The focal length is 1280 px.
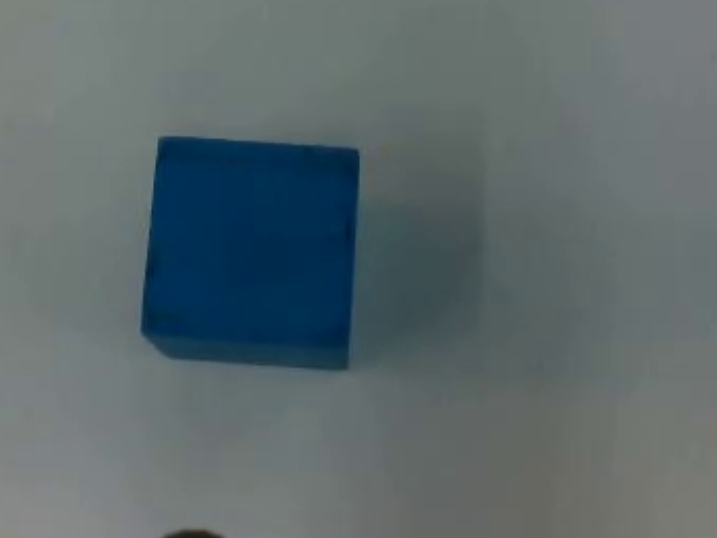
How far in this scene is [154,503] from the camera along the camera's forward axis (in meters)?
0.34

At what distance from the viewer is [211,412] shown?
0.35m

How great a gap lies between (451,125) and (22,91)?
12.4cm

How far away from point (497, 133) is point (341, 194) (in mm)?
74

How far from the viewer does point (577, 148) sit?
0.36m

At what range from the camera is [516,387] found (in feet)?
1.15

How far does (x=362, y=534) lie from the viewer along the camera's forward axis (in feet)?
1.12

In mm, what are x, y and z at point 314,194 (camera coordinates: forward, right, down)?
(308, -11, -18)

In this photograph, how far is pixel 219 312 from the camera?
30.3 centimetres

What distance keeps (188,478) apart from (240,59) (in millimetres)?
121

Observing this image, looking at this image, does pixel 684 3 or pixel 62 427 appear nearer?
pixel 62 427

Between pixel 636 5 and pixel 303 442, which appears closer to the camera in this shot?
pixel 303 442

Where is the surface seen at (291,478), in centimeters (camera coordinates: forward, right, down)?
(34.4, -1.8, 5.6)

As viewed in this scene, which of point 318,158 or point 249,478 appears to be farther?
point 249,478

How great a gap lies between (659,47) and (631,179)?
40 mm

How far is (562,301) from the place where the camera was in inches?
13.98

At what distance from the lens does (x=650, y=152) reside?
36.5 cm

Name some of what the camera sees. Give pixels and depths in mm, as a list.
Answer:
- blue block [251,255]: 305 mm
